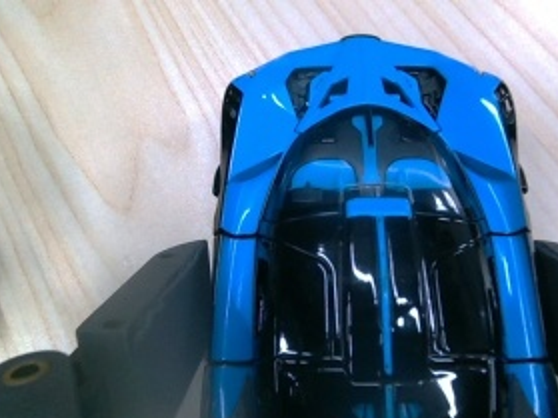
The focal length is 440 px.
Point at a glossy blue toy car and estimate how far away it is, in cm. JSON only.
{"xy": [383, 381], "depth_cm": 7.0}
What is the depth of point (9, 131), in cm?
12.6
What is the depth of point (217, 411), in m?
0.07
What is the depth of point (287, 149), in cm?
8.4
